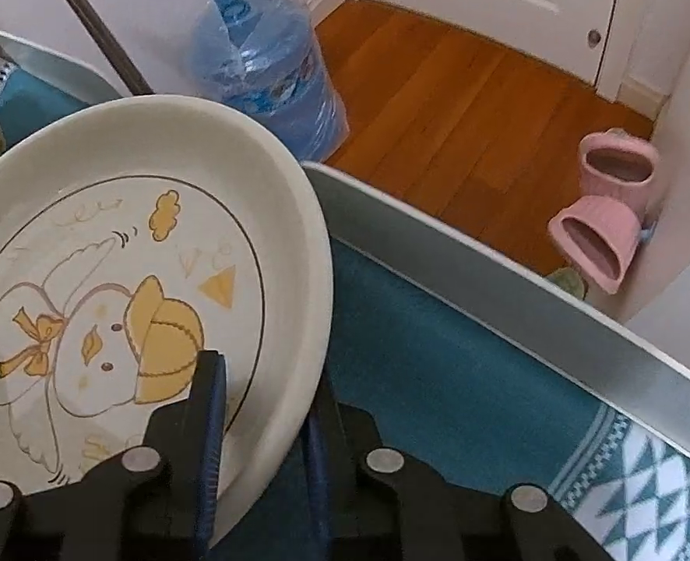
Operator: Under 2.2 inches from the camera, pixel (436, 416)?
(A) Yes (B) No
Robot: (B) No
Operator: Checking: how far is pixel (641, 429) from my camera right now?
(A) 3 inches (B) 2 inches (C) 1 inch (D) 4 inches
Robot: (D) 4 inches
Operator: Taking depth into account, what's the distance between pixel (641, 429) and pixel (436, 416)? No need to be exact.
Robot: 2 inches.
Operator: Tell me how far it is between pixel (223, 89) and pixel (484, 207).
(A) 20 inches (B) 13 inches
Robot: (A) 20 inches
Operator: Would you say pixel (532, 446) or pixel (223, 89) is farther from the camera?
(A) pixel (223, 89) (B) pixel (532, 446)
Robot: (A) pixel (223, 89)
Operator: Checking: how far is pixel (477, 365) from my camera right now?
(A) 3 inches (B) 5 inches
Robot: (B) 5 inches
Operator: Pixel (484, 207) is how far from the camera?
(A) 59 inches (B) 11 inches (C) 19 inches (D) 33 inches
Robot: (D) 33 inches
